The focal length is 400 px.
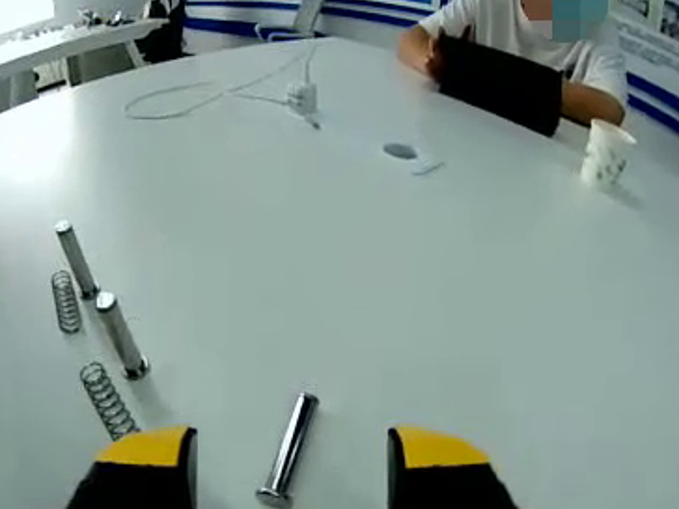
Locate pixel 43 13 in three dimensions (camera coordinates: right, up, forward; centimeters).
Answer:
(-304.6, 258.1, 267.9)

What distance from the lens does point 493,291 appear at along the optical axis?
0.896ft

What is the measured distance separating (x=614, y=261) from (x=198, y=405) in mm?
377

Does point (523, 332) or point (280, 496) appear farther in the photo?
point (523, 332)

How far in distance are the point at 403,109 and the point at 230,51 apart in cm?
56.0

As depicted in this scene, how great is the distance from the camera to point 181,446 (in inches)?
3.56

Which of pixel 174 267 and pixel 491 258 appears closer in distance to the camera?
pixel 174 267

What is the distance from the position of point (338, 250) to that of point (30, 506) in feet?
0.86

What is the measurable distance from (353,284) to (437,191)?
6.51 inches

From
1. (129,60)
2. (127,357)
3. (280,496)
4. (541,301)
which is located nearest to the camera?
(280,496)

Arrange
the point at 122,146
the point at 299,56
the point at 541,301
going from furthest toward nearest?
1. the point at 299,56
2. the point at 122,146
3. the point at 541,301

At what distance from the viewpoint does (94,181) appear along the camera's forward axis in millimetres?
347

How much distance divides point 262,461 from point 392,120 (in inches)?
18.72

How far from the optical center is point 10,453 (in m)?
0.13

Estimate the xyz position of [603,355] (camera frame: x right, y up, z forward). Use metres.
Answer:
(0.192, -0.072, 0.230)

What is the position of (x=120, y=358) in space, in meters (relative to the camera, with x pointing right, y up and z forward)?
(-0.126, -0.062, 0.197)

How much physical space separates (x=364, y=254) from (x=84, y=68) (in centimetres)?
331.9

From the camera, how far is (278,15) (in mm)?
2784

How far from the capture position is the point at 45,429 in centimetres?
15.1

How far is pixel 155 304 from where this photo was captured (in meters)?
0.23

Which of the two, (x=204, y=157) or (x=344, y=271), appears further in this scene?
(x=204, y=157)

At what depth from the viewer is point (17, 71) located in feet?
4.52

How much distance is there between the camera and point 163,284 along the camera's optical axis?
9.76 inches
